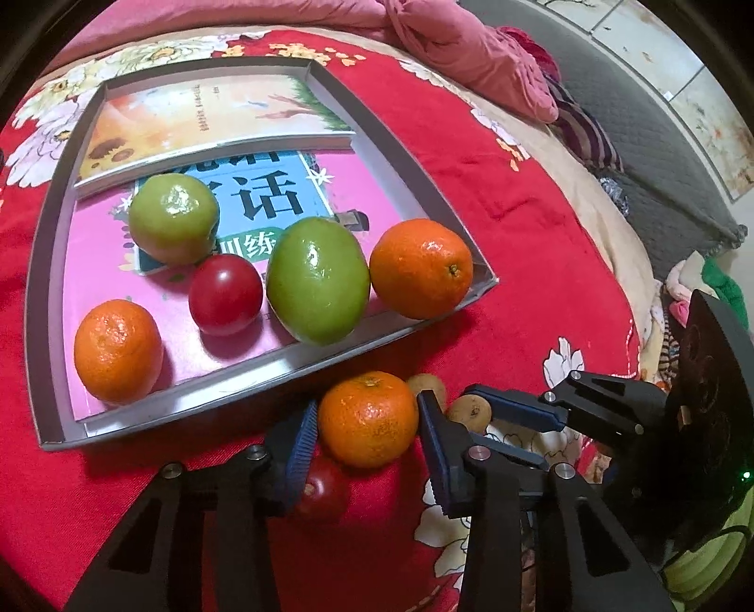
(1) If a scanner moves across this frame left to right, which of the larger orange at column 370, row 413 or the red tomato at column 226, row 292 gets scanned earlier?
(A) the larger orange
(B) the red tomato
Solution: B
(2) From the camera's view, which side of the red tomato at column 226, row 292 faces away from the larger orange at column 370, row 413, left or right, so a sideways reach there won't hit the larger orange at column 370, row 413?
(A) left
(B) right
Solution: A
